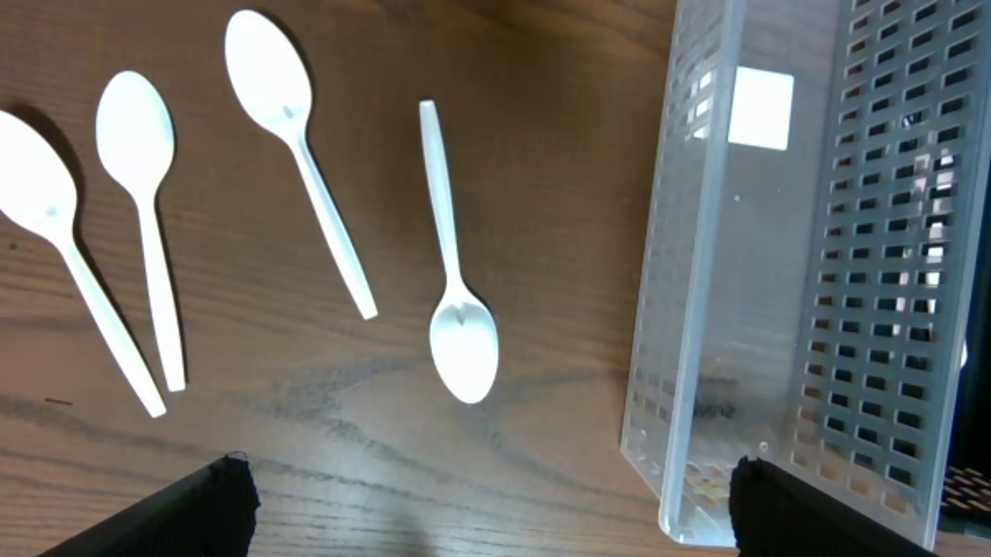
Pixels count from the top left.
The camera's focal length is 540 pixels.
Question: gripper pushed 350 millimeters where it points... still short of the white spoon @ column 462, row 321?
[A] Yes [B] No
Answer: [B] No

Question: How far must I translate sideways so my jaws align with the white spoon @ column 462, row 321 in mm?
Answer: left 14 millimeters

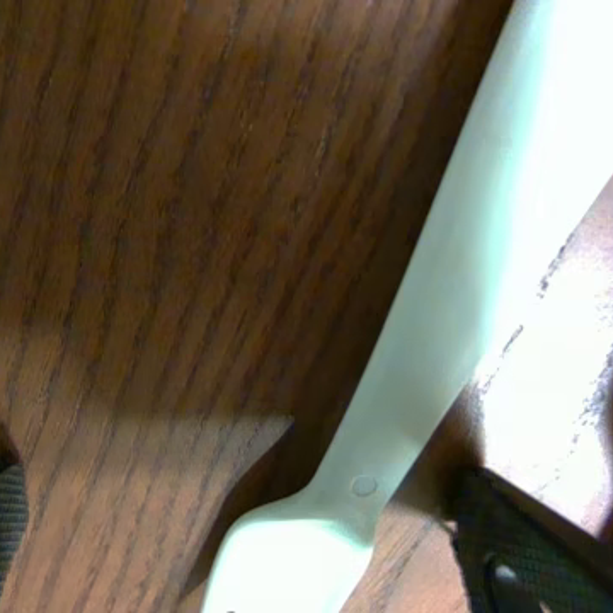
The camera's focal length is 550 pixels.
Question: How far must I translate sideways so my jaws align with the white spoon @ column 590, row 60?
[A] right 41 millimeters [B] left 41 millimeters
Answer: [A] right 41 millimeters

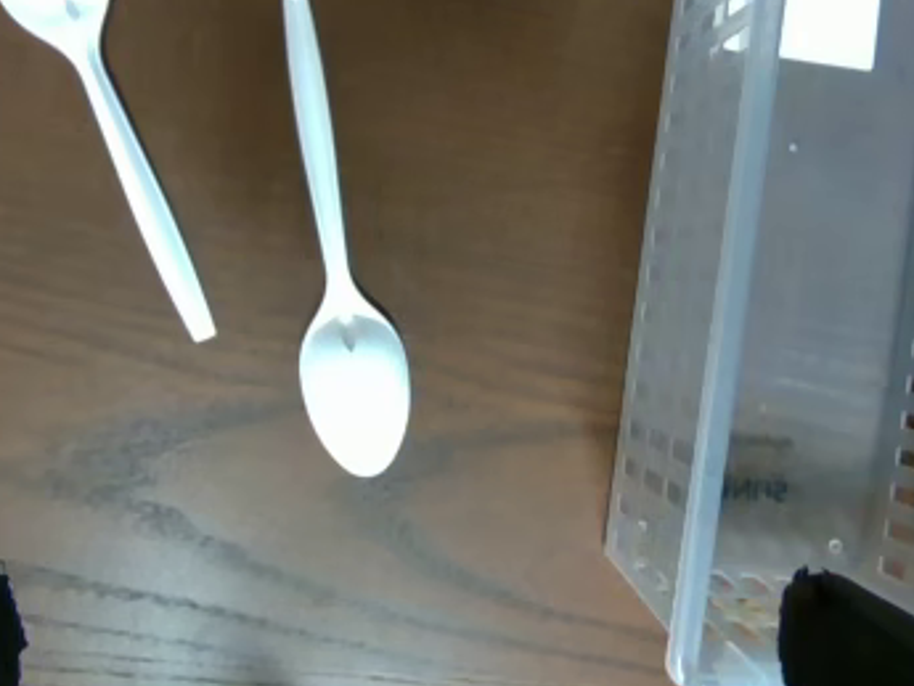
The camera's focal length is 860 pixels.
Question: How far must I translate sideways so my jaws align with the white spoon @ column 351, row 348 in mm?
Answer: left 14 millimeters

